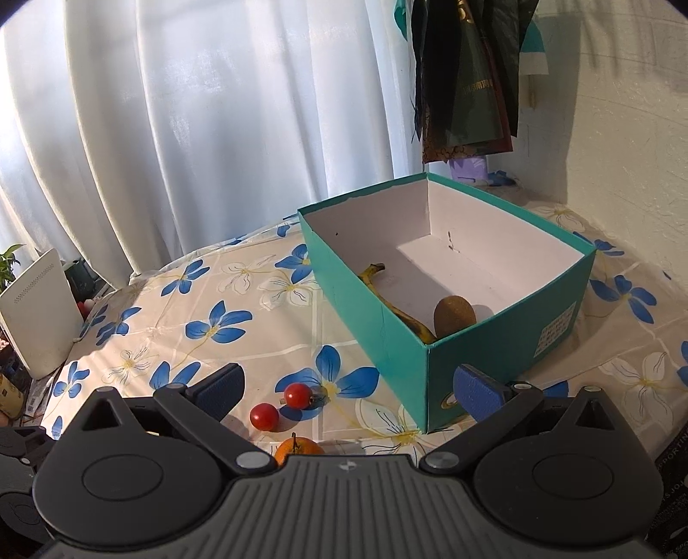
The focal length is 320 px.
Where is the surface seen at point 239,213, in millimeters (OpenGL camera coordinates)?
(-241, 169, -674)

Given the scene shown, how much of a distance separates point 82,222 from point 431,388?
2.465 ft

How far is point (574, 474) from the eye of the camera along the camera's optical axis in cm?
4.3

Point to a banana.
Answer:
[400, 310]

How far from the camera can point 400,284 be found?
0.42 metres

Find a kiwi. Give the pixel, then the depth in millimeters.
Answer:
[455, 316], 306 millimeters

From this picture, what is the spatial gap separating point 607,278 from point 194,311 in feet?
2.02

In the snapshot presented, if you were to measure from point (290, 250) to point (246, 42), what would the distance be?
433 millimetres

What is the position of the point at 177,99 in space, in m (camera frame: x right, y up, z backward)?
(-0.333, 0.370, -0.481)

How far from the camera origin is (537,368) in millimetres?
269

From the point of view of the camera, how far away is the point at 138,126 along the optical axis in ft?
1.59

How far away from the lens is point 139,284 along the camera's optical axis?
1.905ft

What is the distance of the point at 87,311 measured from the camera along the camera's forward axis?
0.54m

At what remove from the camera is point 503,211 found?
1.115 ft

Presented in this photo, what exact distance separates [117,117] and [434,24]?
0.60m

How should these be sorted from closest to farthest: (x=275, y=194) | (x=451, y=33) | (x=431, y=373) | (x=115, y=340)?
(x=431, y=373) → (x=451, y=33) → (x=115, y=340) → (x=275, y=194)

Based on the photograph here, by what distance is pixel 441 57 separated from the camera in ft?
1.15

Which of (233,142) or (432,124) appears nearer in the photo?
(432,124)

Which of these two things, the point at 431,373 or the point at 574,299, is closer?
the point at 431,373

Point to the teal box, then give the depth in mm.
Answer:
[387,327], 233 mm
